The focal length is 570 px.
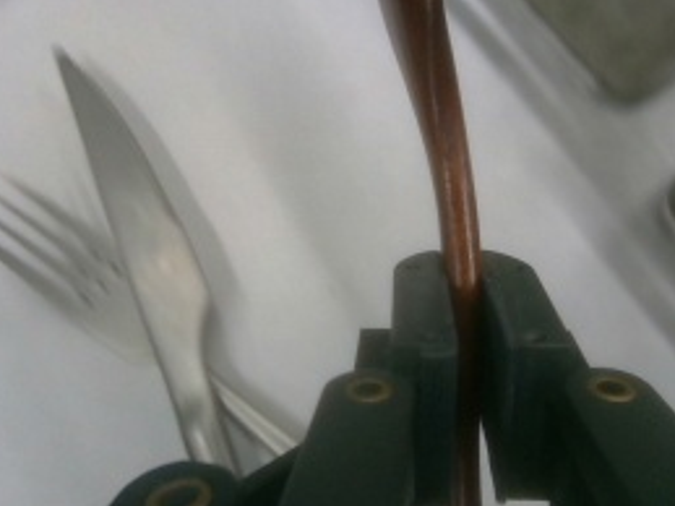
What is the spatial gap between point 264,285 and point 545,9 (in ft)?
0.410

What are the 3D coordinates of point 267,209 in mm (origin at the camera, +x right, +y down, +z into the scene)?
(-21, -13, 178)

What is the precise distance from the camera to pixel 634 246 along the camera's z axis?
16.2cm

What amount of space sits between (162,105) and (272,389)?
0.323ft

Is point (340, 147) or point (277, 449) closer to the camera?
point (277, 449)

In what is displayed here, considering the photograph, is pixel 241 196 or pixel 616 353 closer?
pixel 616 353

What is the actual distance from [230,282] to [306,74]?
73 millimetres

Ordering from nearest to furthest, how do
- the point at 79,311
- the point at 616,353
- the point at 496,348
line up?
the point at 496,348 → the point at 616,353 → the point at 79,311

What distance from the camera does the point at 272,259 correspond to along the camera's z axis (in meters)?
0.174

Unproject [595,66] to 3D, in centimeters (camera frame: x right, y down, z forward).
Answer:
(8.1, -5.9, 17.0)

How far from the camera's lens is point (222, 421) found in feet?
0.514

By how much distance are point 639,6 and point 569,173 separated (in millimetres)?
51

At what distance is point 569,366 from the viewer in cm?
6.9

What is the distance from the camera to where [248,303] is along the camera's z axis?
0.561 ft

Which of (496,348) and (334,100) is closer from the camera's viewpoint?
(496,348)

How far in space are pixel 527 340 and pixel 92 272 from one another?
14.2 centimetres

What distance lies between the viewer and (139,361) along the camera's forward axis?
0.170 metres

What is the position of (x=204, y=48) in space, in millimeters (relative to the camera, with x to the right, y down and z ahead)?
(-44, -68, 196)

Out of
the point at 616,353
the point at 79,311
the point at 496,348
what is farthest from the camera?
the point at 79,311

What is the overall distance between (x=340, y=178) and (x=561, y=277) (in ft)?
0.243

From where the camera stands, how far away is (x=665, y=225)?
0.162 meters

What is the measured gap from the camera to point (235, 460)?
0.155 m

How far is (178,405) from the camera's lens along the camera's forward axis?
0.157m
